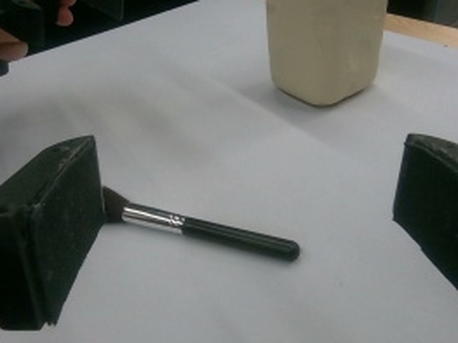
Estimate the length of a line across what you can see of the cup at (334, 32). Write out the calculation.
Real size ≈ 9.7 cm
Edges: (267, 32), (382, 32)
Size in pixels = 382 − 267 = 115 px
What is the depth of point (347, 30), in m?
0.298
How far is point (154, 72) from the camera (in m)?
0.453
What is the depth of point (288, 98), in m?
0.365
